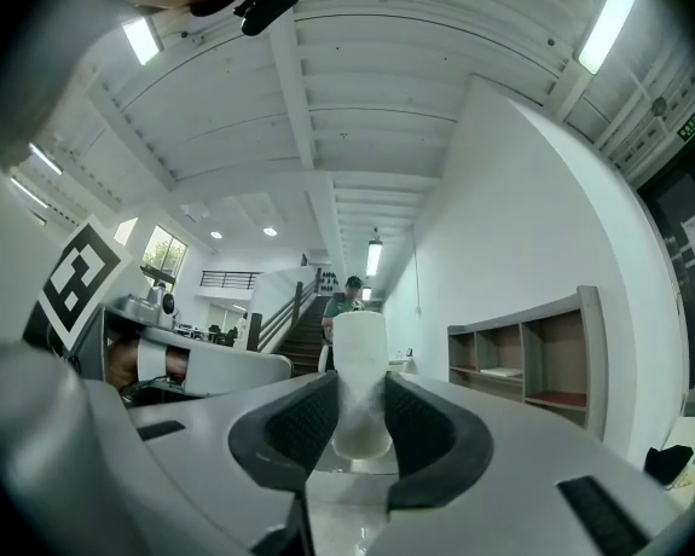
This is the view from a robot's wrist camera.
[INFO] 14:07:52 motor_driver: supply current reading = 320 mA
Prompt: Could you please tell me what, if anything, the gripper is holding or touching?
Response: The gripper is holding a white cylindrical object between its black jaws.

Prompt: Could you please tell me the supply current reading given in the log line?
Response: The supply current reading in the log line is 320 mA.

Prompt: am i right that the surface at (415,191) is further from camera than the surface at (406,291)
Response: no

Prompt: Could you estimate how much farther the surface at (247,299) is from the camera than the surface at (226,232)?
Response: roughly 1.00 metres

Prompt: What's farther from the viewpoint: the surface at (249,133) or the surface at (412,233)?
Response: the surface at (412,233)

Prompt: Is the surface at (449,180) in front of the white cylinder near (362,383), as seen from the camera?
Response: no

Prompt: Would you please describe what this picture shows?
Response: A wide-angle view from a gripper shows a bright white indoor space with a staircase, a person in the background, a low shelf unit on the right and a black-and-white square marker on the left.

